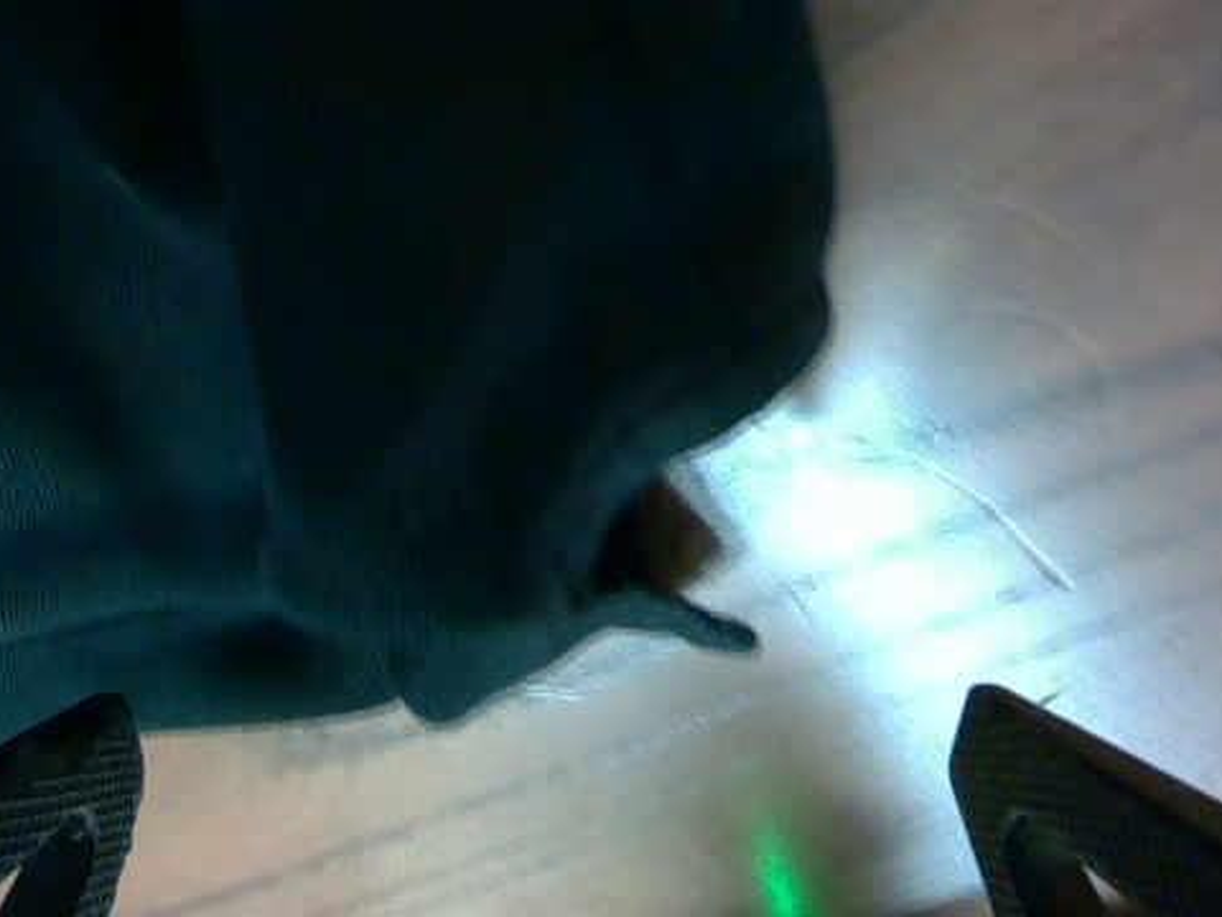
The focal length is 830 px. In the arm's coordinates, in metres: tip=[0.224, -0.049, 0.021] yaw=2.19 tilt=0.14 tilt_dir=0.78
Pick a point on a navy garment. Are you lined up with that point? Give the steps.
Navy garment: at (260, 296)
Where the gripper would land: (535, 547)
Offset right in the picture ≈ -0.031 m
Offset up in the picture ≈ 0.045 m
Picture right, in the arm's axes = (cos(yaw), sin(yaw)) = (cos(2.19), sin(2.19)) = (-0.580, 0.814)
Picture up, in the arm's axes = (-sin(yaw), cos(yaw)) = (-0.814, -0.580)
Move = offset right × picture right + offset up × picture up = -0.031 × (-0.580, 0.814) + 0.045 × (-0.814, -0.580) = (-0.019, -0.051) m
New position = tip + move = (0.224, -0.049) + (-0.019, -0.051) = (0.205, -0.100) m
Distance to move = √((-0.019)² + (-0.051)²) = 0.054 m
Lined up (within 0.02 m)? 0.054 ≥ 0.02, so no
